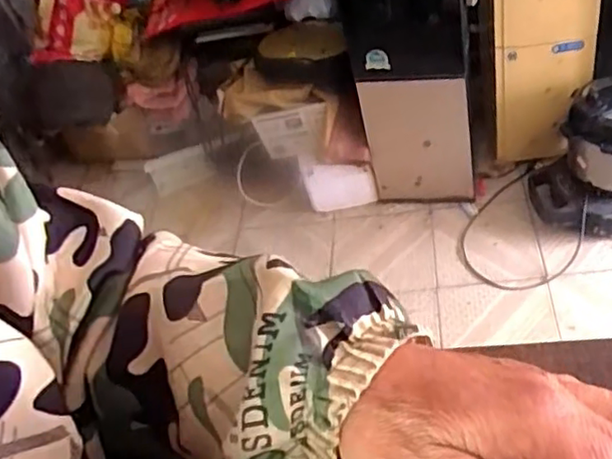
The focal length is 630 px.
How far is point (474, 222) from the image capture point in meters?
1.807

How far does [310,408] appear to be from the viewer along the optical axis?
26.6 centimetres

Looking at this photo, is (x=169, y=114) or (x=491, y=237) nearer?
(x=491, y=237)

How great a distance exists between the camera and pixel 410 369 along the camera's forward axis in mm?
262

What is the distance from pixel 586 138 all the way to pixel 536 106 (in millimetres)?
333

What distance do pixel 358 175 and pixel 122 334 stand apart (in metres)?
1.568

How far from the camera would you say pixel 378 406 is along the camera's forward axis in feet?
0.824

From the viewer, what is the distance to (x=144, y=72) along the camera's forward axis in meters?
2.232

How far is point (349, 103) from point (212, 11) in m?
0.660

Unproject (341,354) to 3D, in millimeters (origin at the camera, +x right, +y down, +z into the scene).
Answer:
(16, 51, 268)

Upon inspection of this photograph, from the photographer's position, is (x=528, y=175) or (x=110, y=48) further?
(x=110, y=48)

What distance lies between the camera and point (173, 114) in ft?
7.072

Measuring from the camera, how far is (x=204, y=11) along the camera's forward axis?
6.951 feet

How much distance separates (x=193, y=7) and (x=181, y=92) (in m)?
0.280

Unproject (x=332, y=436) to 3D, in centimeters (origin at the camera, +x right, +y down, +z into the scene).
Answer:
(1.2, 8.0, 25.6)

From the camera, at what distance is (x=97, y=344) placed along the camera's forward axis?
0.348 m

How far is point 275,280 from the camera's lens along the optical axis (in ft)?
0.945

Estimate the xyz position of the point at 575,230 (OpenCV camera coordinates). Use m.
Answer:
(0.753, 0.006, 1.668)

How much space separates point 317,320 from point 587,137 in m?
1.457

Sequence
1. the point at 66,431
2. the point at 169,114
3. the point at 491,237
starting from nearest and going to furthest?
1. the point at 66,431
2. the point at 491,237
3. the point at 169,114

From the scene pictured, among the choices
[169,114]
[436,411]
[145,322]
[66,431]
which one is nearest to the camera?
[436,411]

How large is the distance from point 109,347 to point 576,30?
5.085 ft

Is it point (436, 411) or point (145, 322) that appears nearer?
point (436, 411)
